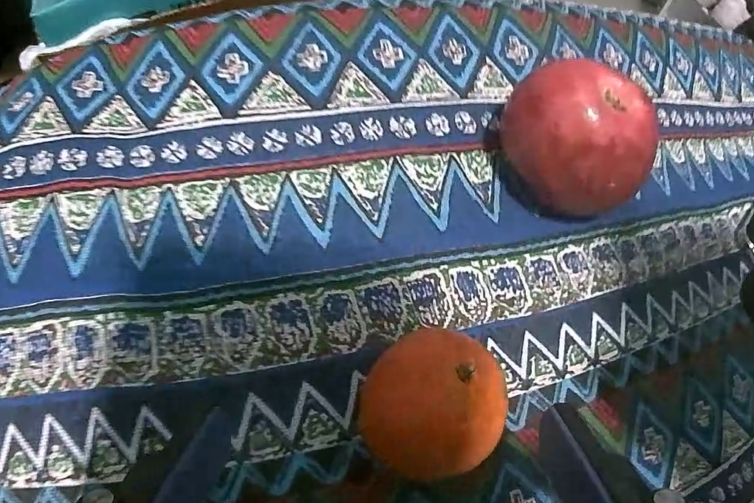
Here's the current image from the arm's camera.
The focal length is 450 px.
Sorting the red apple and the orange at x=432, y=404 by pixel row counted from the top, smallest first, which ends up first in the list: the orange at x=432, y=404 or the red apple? The red apple.
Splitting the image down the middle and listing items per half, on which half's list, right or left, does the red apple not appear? Left.
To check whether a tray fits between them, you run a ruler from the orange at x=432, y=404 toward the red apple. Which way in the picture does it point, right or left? Right.
